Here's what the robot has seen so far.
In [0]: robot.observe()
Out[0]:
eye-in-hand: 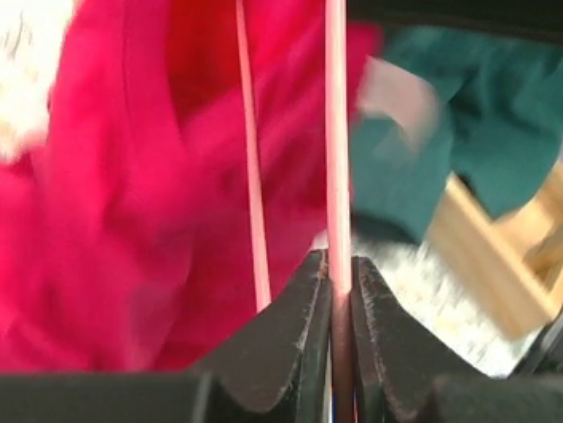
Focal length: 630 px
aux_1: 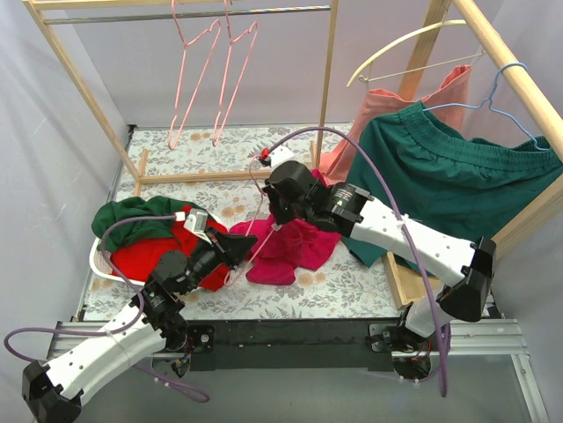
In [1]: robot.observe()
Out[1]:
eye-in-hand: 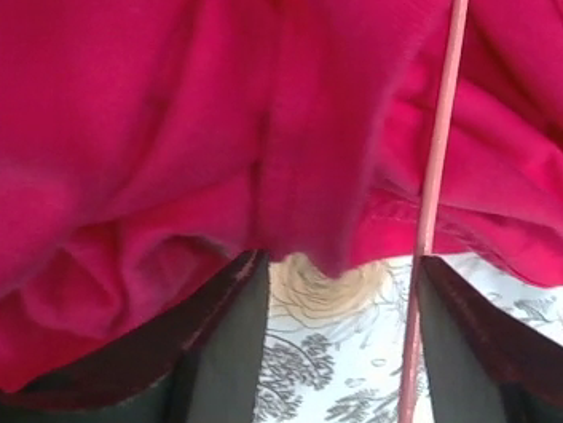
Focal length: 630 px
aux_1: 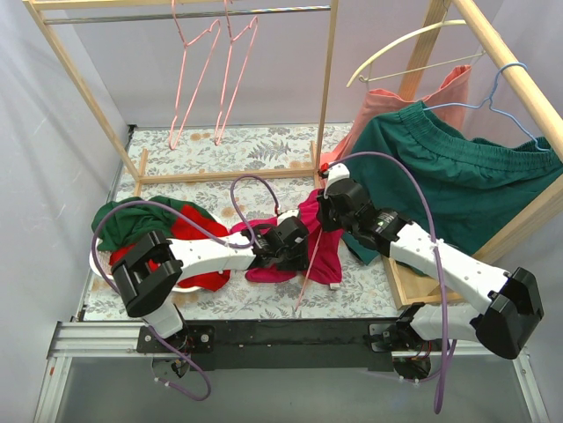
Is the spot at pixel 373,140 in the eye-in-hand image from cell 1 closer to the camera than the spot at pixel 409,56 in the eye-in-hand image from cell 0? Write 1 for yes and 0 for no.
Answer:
1
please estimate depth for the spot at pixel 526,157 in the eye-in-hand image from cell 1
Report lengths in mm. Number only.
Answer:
155
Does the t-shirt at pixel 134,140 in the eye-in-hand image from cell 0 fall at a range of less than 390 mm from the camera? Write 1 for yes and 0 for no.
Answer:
1
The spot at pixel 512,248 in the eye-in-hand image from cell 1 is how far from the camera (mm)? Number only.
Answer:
174
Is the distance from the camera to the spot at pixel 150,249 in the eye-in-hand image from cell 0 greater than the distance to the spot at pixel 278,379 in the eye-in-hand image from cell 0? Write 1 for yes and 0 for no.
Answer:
1
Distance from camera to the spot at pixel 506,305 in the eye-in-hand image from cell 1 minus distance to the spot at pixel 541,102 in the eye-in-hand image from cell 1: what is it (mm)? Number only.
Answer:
77
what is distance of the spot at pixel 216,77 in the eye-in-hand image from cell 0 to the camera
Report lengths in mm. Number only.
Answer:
214
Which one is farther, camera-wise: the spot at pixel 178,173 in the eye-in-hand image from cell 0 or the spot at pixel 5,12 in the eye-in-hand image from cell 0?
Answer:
spot at pixel 5,12 in the eye-in-hand image from cell 0
